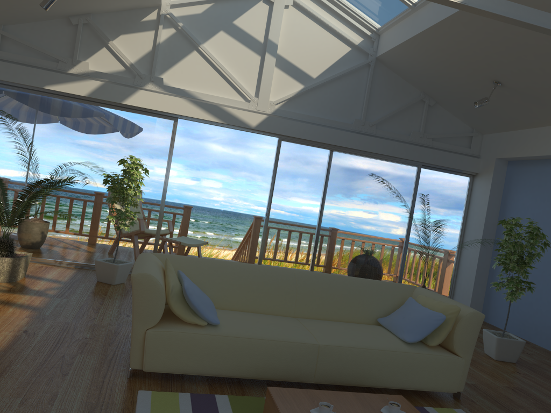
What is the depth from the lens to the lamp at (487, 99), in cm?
537.7
